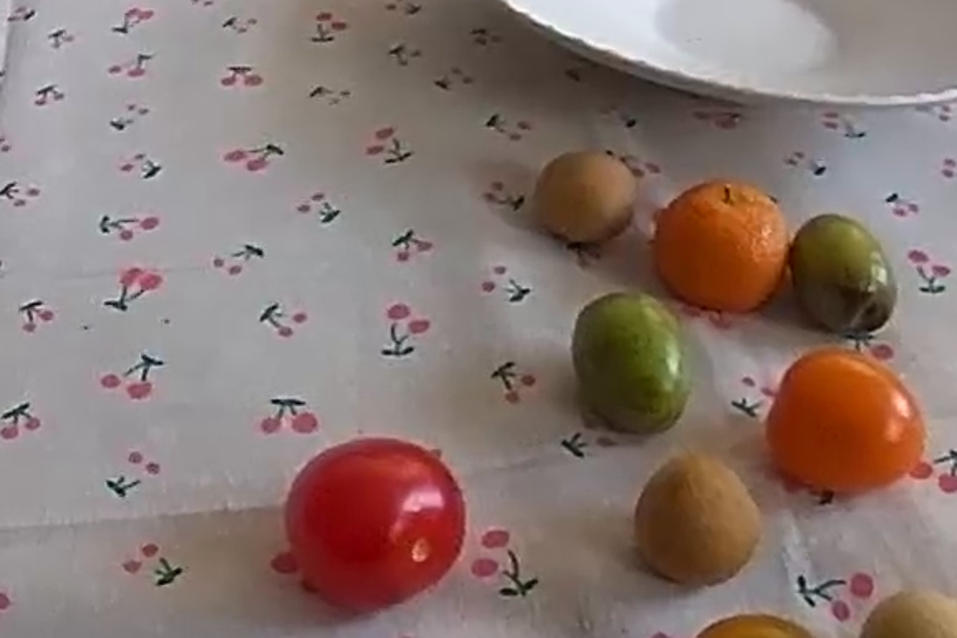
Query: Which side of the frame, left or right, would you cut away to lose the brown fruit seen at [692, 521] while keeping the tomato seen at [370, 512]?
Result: right
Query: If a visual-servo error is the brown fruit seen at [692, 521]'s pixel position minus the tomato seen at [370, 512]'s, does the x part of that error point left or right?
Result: right
